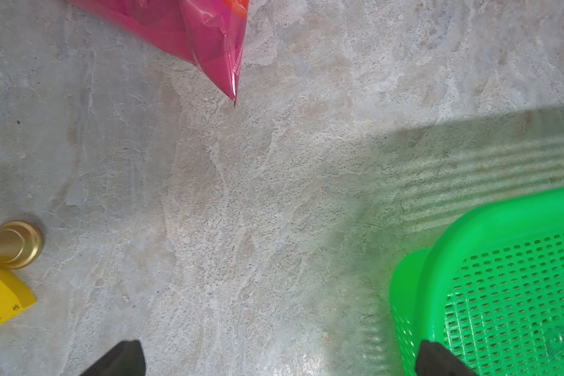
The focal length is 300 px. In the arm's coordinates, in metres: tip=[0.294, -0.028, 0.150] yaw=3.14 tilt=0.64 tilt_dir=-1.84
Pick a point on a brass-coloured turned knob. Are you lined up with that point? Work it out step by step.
Brass-coloured turned knob: at (11, 247)
Going straight down, the gripper lands at: (249, 277)
Offset right in the picture ≈ -0.151 m
Offset up in the picture ≈ 0.025 m
Picture right, in the arm's axes = (cos(yaw), sin(yaw)) = (cos(3.14), sin(3.14)) = (-1.000, 0.002)
Picture up, in the arm's axes = (-sin(yaw), cos(yaw)) = (-0.002, -1.000)
Move = offset right × picture right + offset up × picture up = -0.151 × (-1.000, 0.002) + 0.025 × (-0.002, -1.000) = (0.151, -0.025) m
New position = tip + move = (0.294, -0.028) + (0.151, -0.025) = (0.445, -0.053) m
Length of the move = √(0.151² + (-0.025)²) = 0.153 m
Lined up (within 0.02 m)? 0.153 ≥ 0.02, so no
